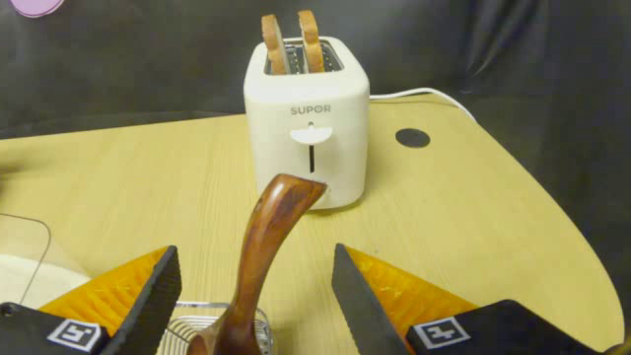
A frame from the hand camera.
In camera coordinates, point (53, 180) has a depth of 39.7 cm.
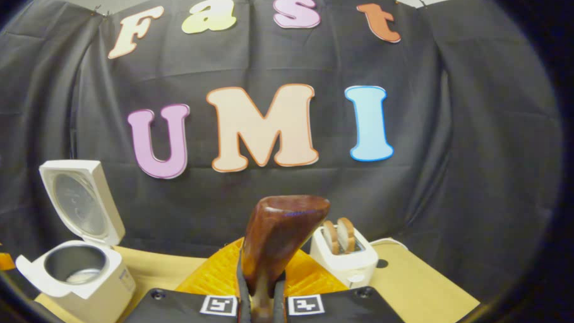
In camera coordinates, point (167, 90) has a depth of 59.4 cm.
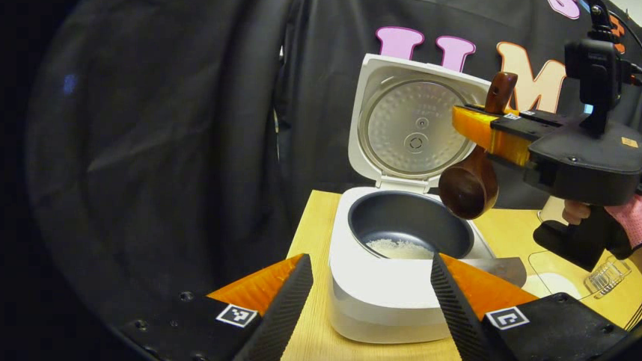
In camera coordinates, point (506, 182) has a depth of 67.4 cm.
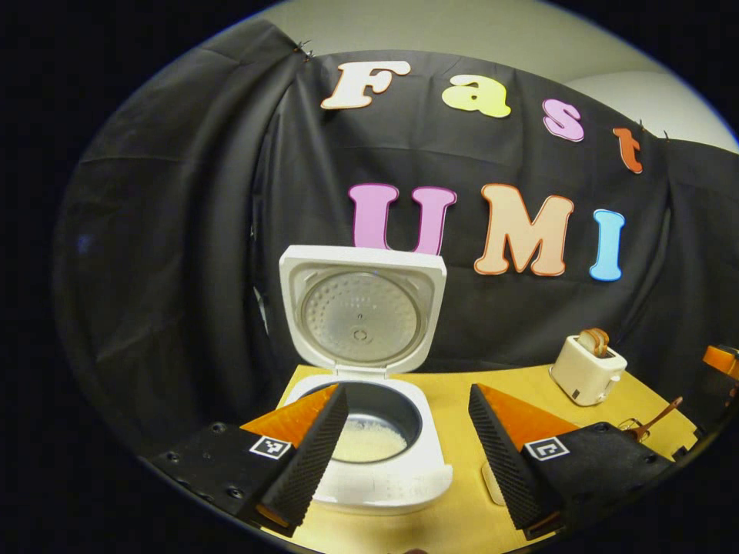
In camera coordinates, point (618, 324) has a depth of 53.7 cm.
